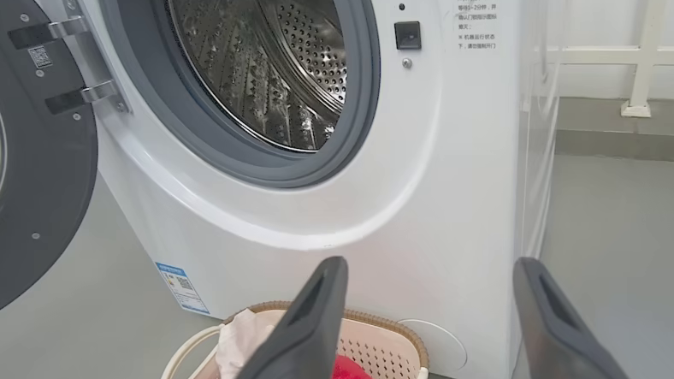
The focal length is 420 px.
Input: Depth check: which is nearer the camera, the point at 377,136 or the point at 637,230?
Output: The point at 377,136
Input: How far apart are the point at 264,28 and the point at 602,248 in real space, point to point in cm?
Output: 71.1cm
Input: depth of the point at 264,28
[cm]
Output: 73.4cm
